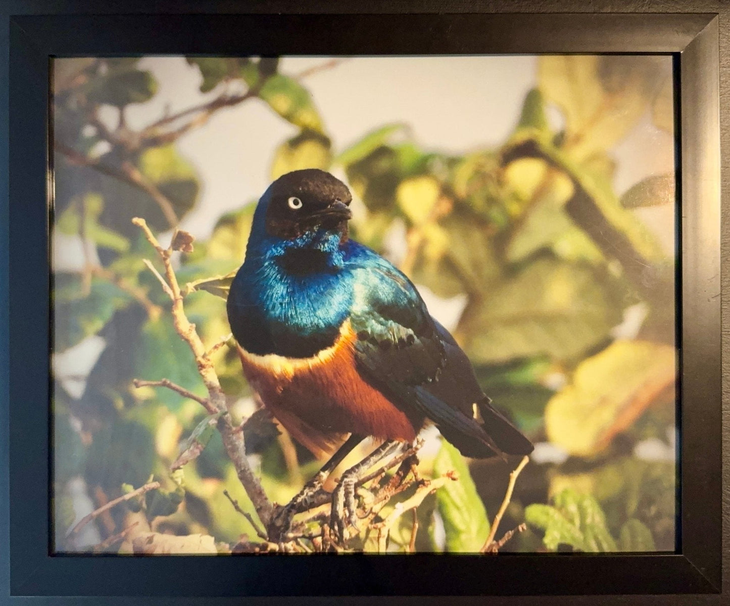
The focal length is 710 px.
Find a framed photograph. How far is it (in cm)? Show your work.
Position in the image: (367, 305)
Opposite edges: (14, 300), (719, 310)
Apparent size = √((719 - 14)² + (310 - 300)²) = 705 px
Physical size ≈ 57.0 cm
Distance from the camera = focal length × physical size / apparent size = 710 × 57.0 / 705 = 57.4 cm
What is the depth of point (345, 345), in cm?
56.9
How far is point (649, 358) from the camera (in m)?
0.575
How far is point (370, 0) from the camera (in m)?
0.577
